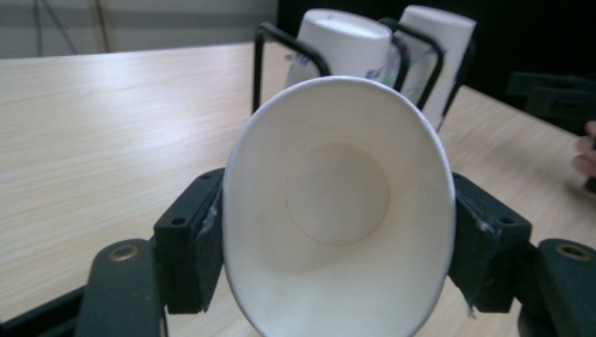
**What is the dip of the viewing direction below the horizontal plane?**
37°

